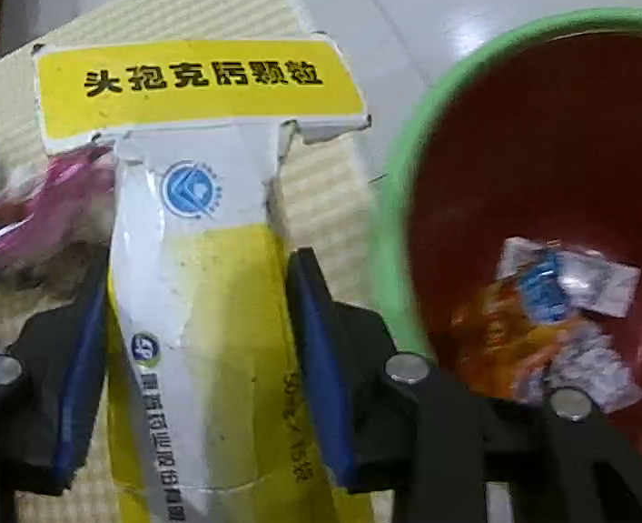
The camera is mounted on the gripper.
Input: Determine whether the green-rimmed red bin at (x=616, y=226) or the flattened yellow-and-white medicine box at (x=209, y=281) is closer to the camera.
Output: The flattened yellow-and-white medicine box is nearer.
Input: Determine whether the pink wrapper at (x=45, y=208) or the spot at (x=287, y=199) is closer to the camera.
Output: The pink wrapper at (x=45, y=208) is nearer.
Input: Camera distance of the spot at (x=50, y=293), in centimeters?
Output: Roughly 28.0 centimeters from the viewpoint.
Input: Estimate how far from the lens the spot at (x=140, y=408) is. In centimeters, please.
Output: Close to 9.5 centimeters.
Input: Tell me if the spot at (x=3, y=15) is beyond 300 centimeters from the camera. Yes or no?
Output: no
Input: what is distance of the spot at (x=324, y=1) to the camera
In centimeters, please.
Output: The depth is 89.7 centimeters.
